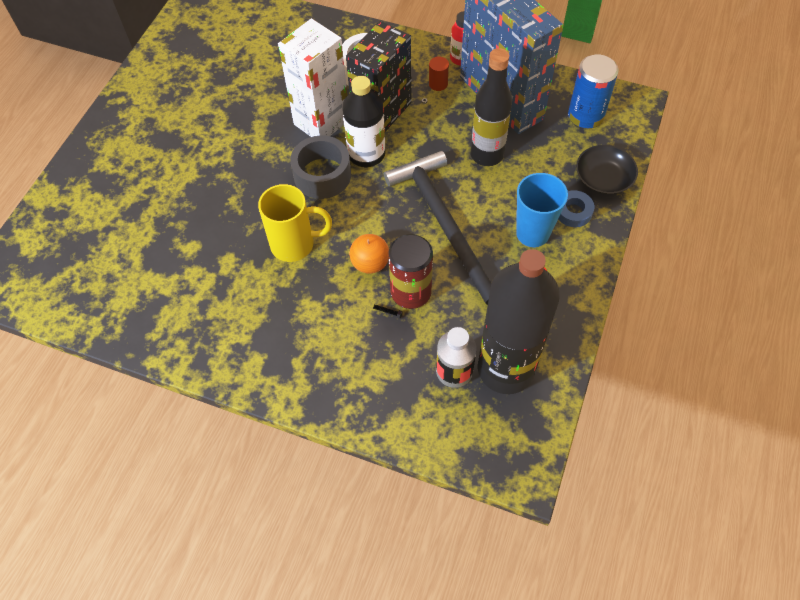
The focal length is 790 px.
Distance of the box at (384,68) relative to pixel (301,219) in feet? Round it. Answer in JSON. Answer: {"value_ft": 1}
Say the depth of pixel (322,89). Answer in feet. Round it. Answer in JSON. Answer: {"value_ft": 4}
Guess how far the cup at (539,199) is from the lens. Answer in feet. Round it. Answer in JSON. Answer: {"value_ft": 4}
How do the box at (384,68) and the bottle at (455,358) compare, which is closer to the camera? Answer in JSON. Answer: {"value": "bottle"}
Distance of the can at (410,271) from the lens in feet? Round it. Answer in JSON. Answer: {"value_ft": 4}
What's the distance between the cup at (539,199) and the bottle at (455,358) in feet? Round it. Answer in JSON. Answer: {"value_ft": 1}
